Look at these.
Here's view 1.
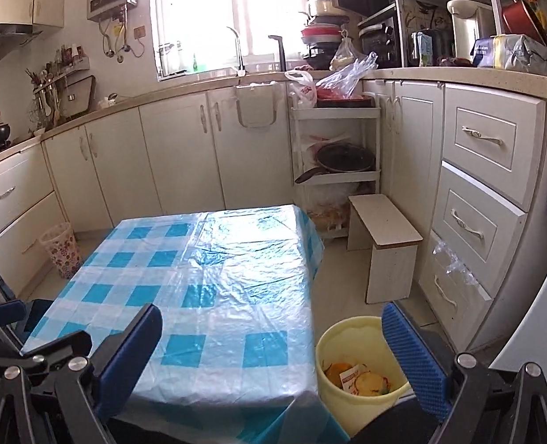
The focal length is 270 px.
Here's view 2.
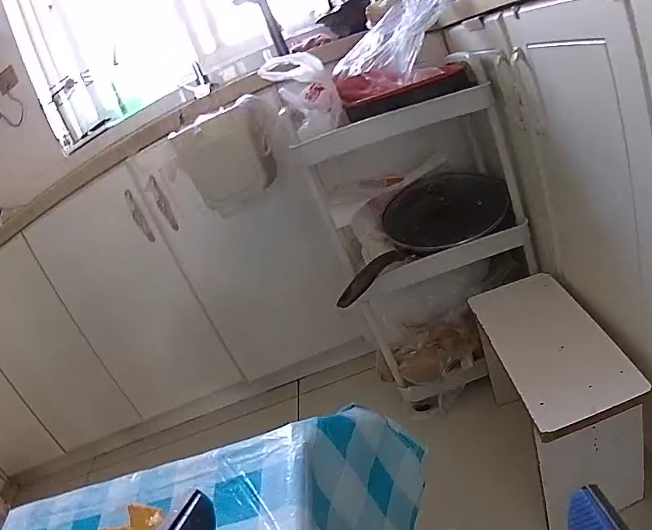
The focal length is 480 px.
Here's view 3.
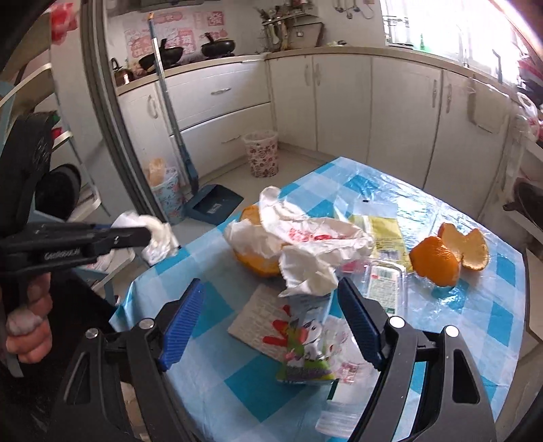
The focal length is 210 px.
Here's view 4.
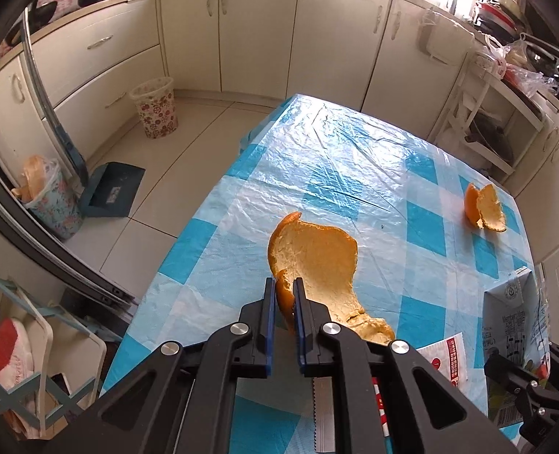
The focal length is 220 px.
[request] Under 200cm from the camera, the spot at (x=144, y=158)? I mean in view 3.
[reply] Yes
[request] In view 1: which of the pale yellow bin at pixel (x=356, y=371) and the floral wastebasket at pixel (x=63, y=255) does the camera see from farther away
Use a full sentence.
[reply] Between the pale yellow bin at pixel (x=356, y=371) and the floral wastebasket at pixel (x=63, y=255), the greater distance from the camera belongs to the floral wastebasket.
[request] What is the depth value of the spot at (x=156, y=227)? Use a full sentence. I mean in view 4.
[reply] From the lens, the spot at (x=156, y=227) is about 65.8cm away.
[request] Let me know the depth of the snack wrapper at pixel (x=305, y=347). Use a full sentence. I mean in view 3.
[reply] From the look of it, the snack wrapper at pixel (x=305, y=347) is 12.4cm from the camera.
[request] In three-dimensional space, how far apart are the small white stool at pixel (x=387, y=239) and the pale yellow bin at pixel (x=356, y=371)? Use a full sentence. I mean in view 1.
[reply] The vector from the small white stool at pixel (x=387, y=239) to the pale yellow bin at pixel (x=356, y=371) has a length of 41.8cm.
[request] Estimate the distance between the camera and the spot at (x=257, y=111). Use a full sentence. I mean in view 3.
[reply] Along the camera's viewing axis, the spot at (x=257, y=111) is 127.1cm out.
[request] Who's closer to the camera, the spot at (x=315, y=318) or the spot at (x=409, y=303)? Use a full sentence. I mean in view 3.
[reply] Between the spot at (x=315, y=318) and the spot at (x=409, y=303), the lens is nearest to the spot at (x=315, y=318).
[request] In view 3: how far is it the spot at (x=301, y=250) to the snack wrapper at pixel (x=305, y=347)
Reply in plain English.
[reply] Straight-line distance, the spot at (x=301, y=250) to the snack wrapper at pixel (x=305, y=347): 8.1cm.
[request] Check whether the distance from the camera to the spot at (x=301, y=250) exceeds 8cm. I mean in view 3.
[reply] Yes
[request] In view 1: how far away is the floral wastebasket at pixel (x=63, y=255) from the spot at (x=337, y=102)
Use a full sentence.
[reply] The distance of the spot at (x=337, y=102) from the floral wastebasket at pixel (x=63, y=255) is about 149.1cm.
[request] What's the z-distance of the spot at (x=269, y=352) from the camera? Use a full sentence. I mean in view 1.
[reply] The range from the camera to the spot at (x=269, y=352) is 30.3cm.
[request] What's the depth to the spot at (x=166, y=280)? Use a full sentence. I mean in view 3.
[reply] The estimated depth of the spot at (x=166, y=280) from the camera is 24.5cm.
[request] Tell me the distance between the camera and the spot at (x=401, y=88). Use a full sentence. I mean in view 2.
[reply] The scene depth at the spot at (x=401, y=88) is 75.0cm.
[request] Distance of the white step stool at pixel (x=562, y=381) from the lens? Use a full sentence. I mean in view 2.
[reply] The white step stool at pixel (x=562, y=381) lies at roughly 57.2cm from the camera.
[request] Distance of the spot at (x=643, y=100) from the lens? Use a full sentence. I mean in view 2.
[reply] The spot at (x=643, y=100) is at a depth of 37.1cm.
